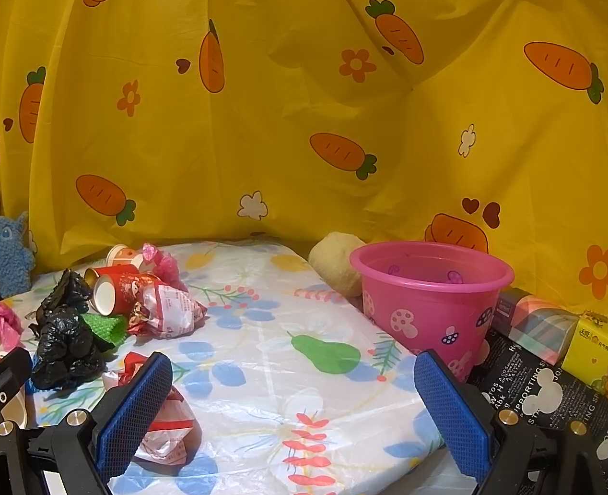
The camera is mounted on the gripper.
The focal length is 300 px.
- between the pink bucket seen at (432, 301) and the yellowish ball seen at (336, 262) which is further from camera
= yellowish ball
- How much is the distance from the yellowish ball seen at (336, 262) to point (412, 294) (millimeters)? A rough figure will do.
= 277
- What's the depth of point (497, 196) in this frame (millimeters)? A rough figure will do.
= 474
